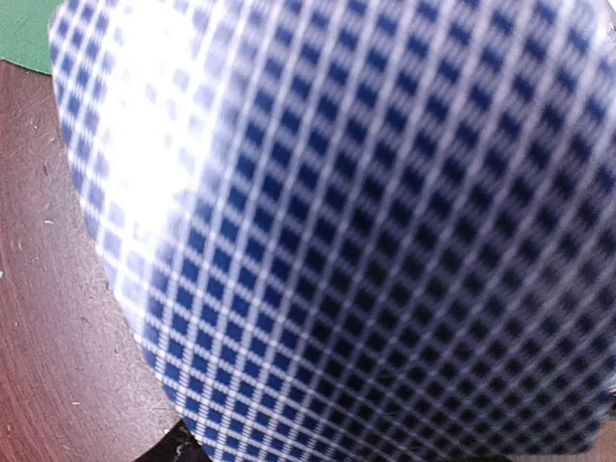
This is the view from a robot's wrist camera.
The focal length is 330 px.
| depth at pixel (93, 415) (centimeters) | 8 |
| pixel (62, 365)–pixel (93, 415) distance (centimeters) | 2 |
| camera depth of pixel (39, 323) (centimeters) | 8 |
| pixel (126, 355) depth from viewpoint (centimeters) | 9 |
